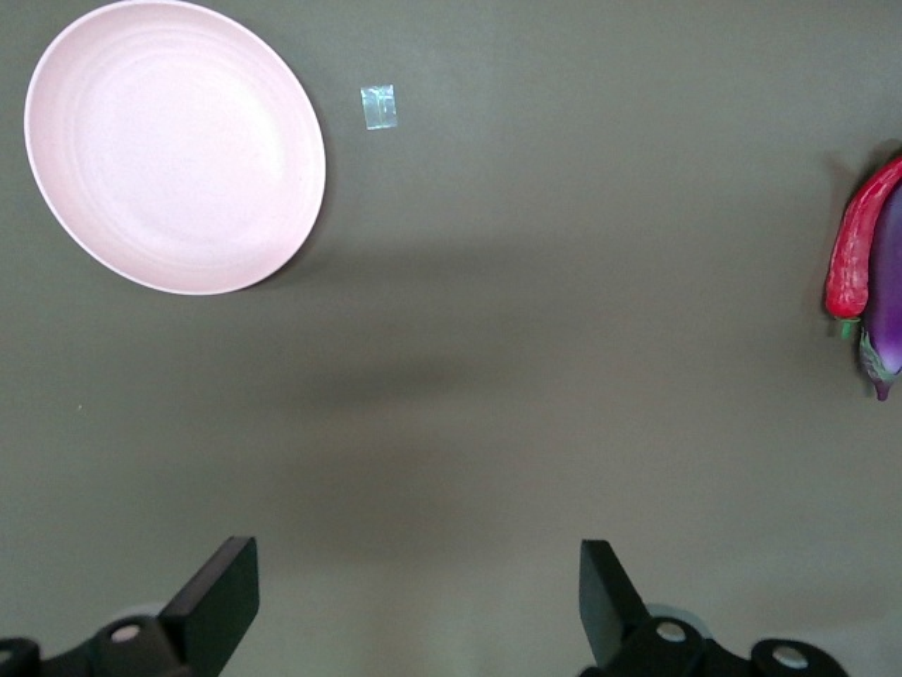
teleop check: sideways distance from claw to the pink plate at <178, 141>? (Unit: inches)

Left by 7.6 inches

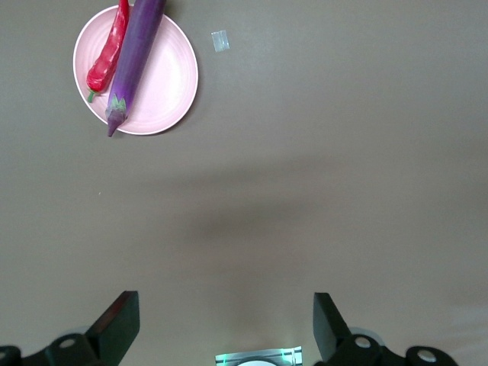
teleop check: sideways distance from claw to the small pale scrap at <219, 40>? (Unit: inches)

Left by 1.4 inches

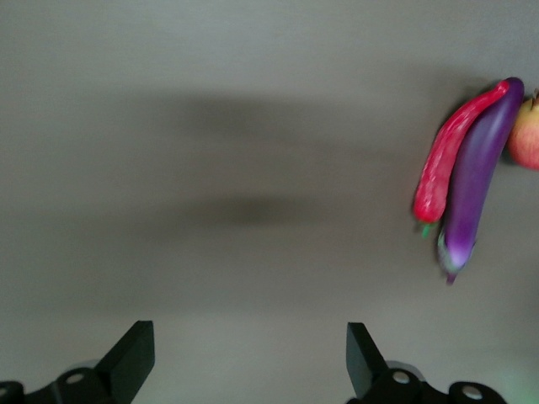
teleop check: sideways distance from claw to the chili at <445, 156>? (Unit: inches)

Right by 7.7 inches

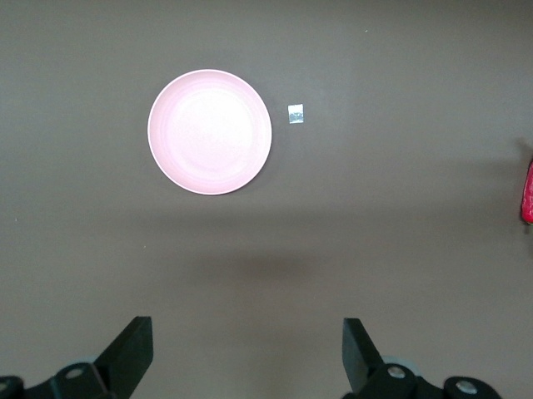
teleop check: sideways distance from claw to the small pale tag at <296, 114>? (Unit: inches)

Right by 2.2 inches

